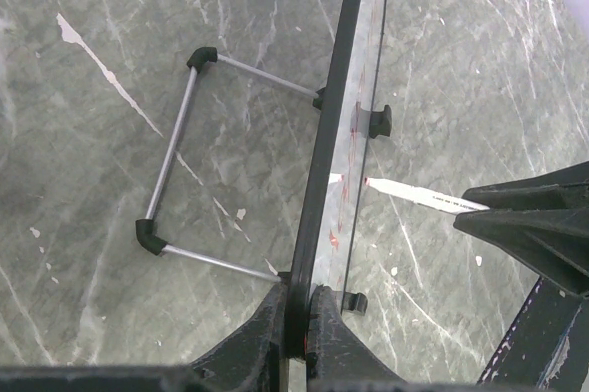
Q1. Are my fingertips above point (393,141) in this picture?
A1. No.

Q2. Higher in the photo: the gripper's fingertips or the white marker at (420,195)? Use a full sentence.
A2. The white marker at (420,195) is higher in the photo.

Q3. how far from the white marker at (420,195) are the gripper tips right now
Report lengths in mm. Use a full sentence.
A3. From the end effector fingertips to the white marker at (420,195) it is 124mm.

